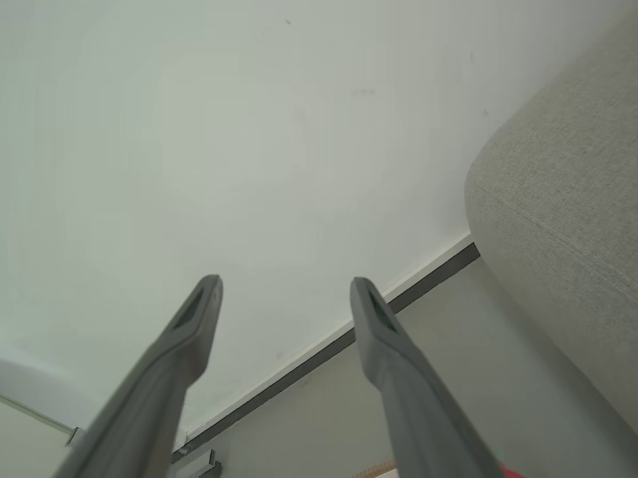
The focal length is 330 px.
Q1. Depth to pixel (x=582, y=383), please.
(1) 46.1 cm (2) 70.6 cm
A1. 1

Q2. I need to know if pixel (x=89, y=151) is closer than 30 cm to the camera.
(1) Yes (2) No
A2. 2

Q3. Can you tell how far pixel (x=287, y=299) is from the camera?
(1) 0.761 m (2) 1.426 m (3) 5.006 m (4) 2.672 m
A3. 1

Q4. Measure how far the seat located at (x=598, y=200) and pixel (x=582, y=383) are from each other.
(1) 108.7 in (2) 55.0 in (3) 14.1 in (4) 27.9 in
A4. 3

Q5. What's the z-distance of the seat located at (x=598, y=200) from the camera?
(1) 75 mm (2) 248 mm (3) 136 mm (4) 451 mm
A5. 2

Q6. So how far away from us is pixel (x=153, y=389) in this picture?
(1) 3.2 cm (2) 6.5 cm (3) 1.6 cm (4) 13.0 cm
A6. 2

